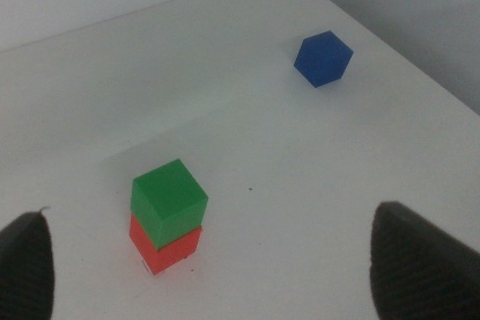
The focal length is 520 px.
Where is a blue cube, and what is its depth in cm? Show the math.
Pixel: (324, 57)
Opposite edges: (303, 41), (342, 76)
Apparent size = √((342 - 303)² + (76 - 41)²) = 52 px
Actual size ≈ 7.0 cm
Depth = focal length × actual size / apparent size = 520 × 7.0 / 52 = 70.0 cm
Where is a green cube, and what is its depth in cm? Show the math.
Pixel: (169, 197)
Opposite edges: (151, 172), (185, 232)
Apparent size = √((185 - 151)² + (232 - 172)²) = 69 px
Actual size ≈ 6.3 cm
Depth = focal length × actual size / apparent size = 520 × 6.3 / 69 = 47.5 cm
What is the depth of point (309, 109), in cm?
66.9
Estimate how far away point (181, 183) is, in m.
0.460
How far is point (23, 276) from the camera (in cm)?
10.0
